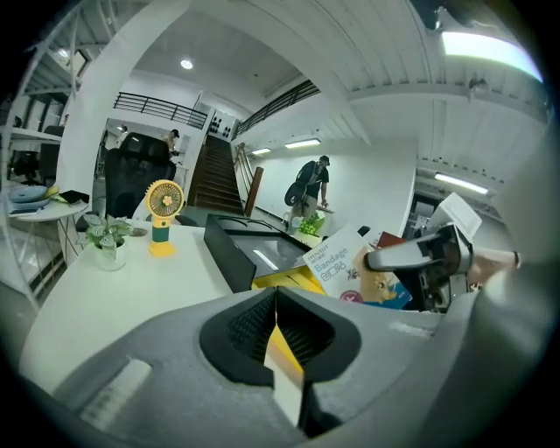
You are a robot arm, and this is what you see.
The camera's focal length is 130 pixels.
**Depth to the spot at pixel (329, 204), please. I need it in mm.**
2867 mm

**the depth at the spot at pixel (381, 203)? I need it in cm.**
206.8 cm

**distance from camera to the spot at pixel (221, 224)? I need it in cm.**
30.9 cm

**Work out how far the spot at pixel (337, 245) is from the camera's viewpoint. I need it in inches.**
6.8 in

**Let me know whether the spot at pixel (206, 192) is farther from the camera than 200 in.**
no

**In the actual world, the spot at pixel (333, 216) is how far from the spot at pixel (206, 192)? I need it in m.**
2.997 m

